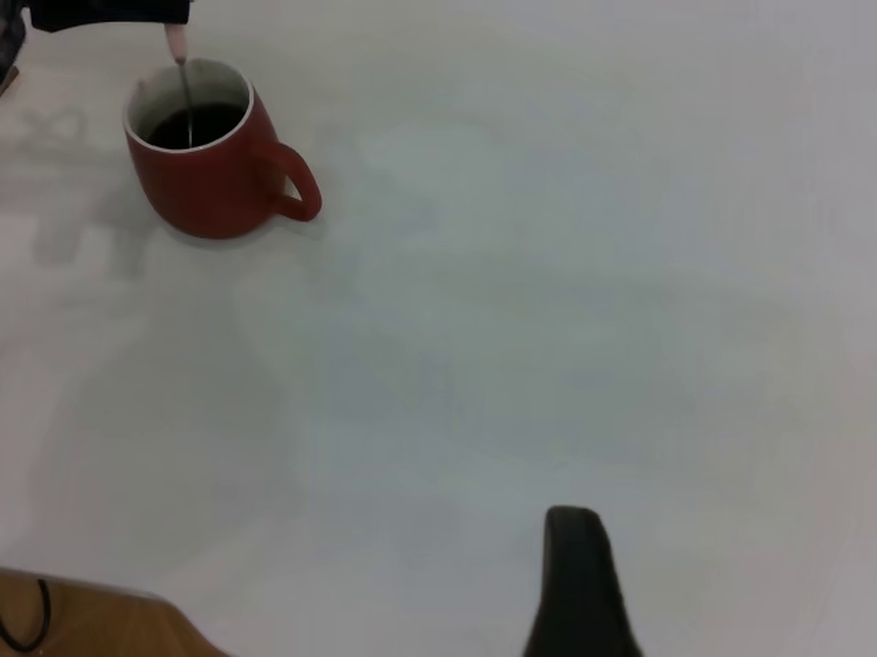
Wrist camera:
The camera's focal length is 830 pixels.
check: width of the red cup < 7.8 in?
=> Yes
